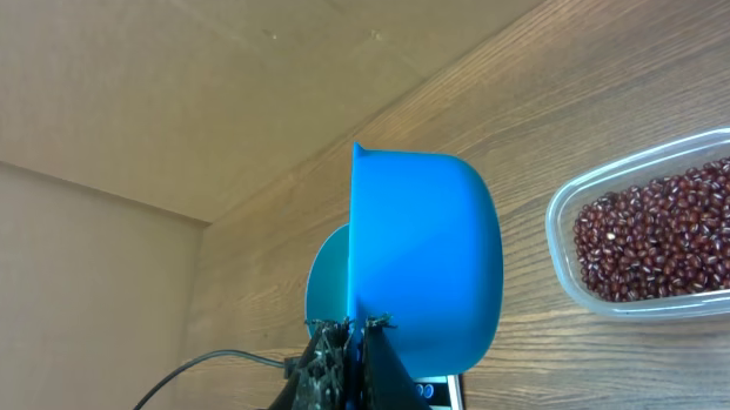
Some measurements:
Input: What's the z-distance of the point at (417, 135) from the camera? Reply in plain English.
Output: Somewhere near 57.7cm.
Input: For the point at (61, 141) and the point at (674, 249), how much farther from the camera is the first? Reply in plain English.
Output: About 45.7cm.
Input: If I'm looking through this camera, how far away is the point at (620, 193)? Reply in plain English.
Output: 31.9cm from the camera.
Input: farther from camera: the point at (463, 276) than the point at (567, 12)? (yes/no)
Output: no
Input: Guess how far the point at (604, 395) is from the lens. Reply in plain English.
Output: Roughly 32.1cm.
